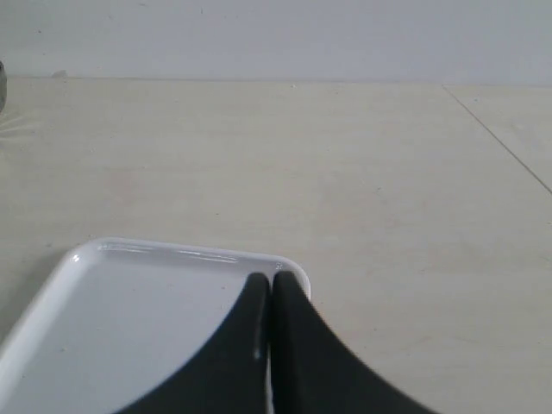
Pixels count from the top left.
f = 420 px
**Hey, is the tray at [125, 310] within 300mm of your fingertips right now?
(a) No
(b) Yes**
(b)

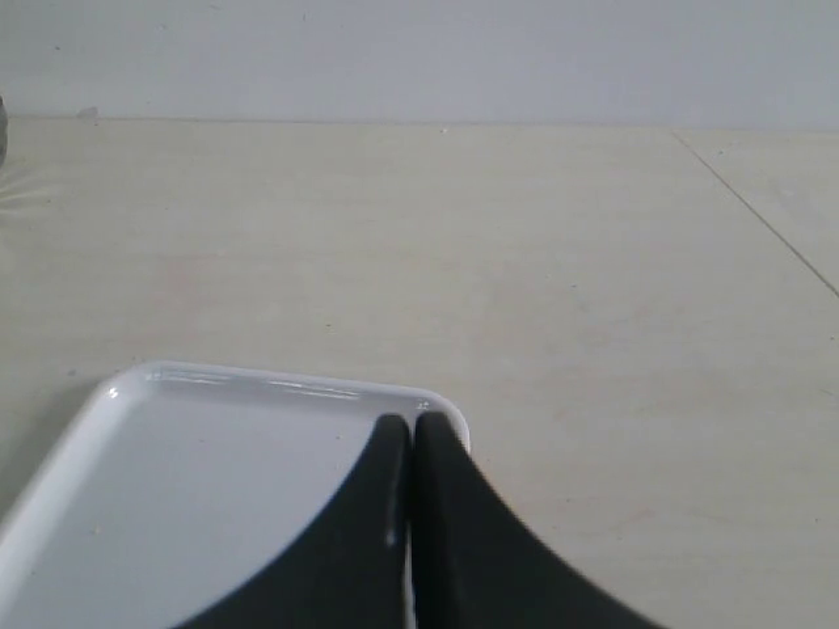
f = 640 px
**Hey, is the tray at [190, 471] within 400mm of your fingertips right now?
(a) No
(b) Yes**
(b)

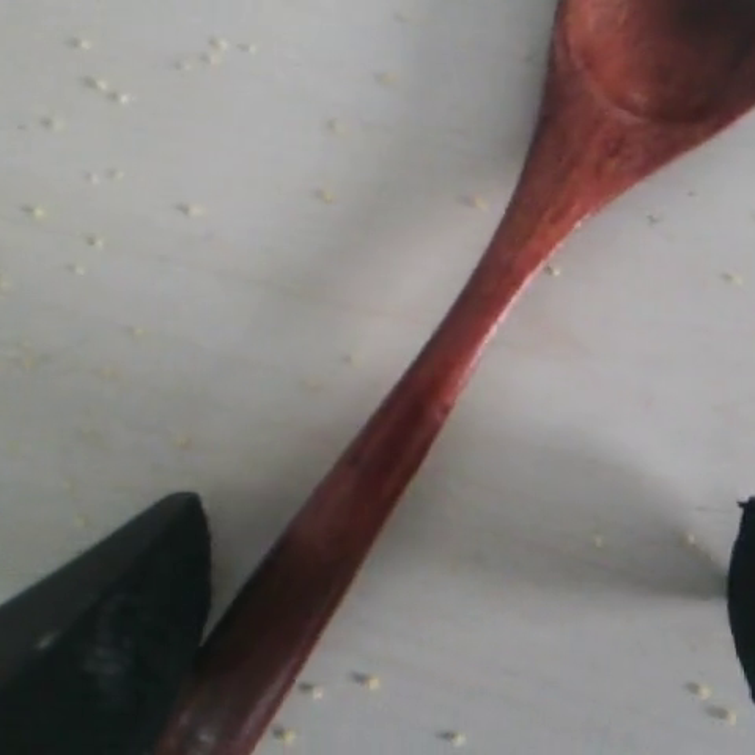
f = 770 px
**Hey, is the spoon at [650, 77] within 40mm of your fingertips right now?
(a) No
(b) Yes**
(a)

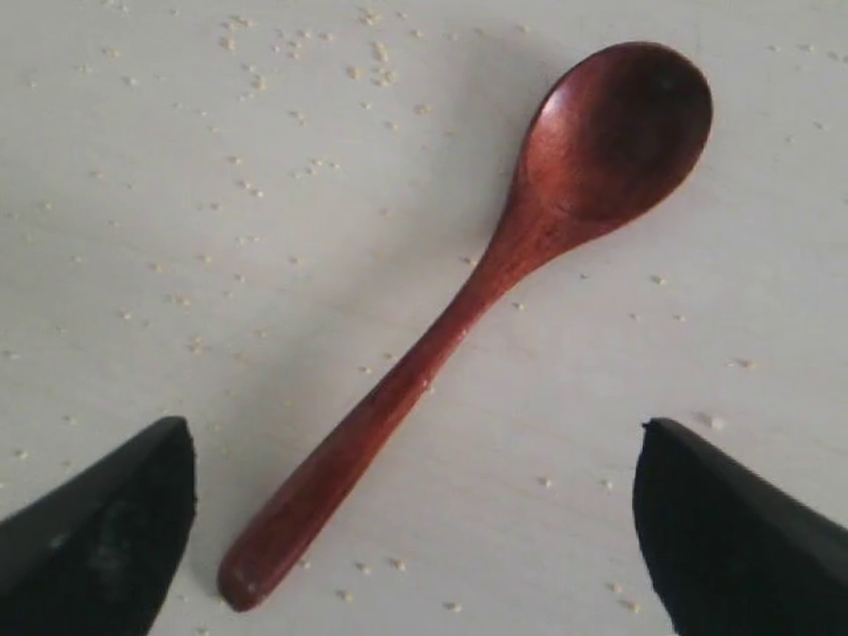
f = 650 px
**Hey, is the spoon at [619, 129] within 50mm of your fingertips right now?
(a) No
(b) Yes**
(a)

